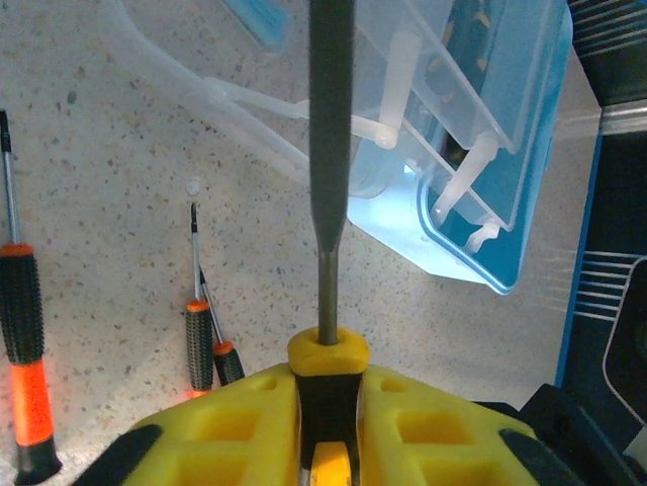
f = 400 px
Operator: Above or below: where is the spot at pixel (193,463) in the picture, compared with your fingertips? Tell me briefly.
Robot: In the picture, the spot at pixel (193,463) is below the fingertips.
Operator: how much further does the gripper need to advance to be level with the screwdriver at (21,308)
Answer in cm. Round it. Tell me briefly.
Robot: 5 centimetres more.
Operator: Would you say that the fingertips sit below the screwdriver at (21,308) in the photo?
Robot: Yes.
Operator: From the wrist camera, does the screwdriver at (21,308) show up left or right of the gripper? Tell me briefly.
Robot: I'd say left.
